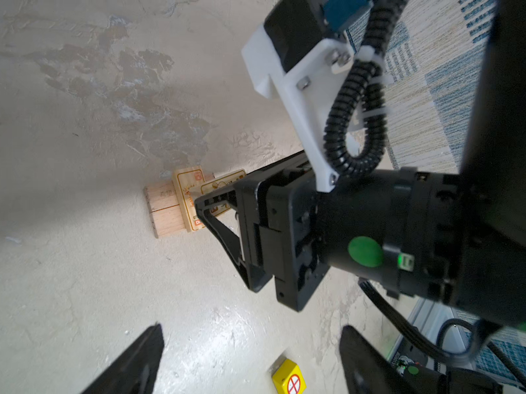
Where does the tower at (x=167, y=207) sit, left or right, with respect to the gripper? Answer: Left
Where does the yellow cube at (x=288, y=377) sit, left or right, with respect to the gripper? Answer: Right
In the direction the fingers point, how far is the yellow cube at (x=288, y=377) ahead of the jaws? Answer: 7.6 centimetres
Do the fingers need to come up or go down in the wrist cam's view to aim at the yellow cube at (x=288, y=377)? Answer: Down
how far till the fingertips are even with the tower at (x=167, y=207) Answer: 13.2 centimetres
